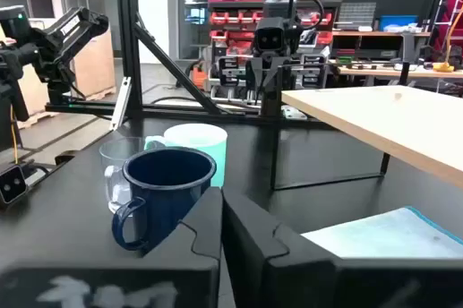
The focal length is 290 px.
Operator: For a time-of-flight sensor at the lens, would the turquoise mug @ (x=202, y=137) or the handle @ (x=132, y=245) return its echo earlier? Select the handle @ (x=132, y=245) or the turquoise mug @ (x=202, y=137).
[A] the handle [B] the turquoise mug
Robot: [A]
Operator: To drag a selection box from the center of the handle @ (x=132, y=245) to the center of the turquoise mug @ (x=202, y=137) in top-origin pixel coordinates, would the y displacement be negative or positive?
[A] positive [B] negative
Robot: [B]
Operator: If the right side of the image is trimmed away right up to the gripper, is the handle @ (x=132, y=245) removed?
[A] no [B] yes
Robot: [A]
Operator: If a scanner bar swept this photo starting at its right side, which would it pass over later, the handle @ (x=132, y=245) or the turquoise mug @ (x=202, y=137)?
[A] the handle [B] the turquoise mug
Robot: [A]
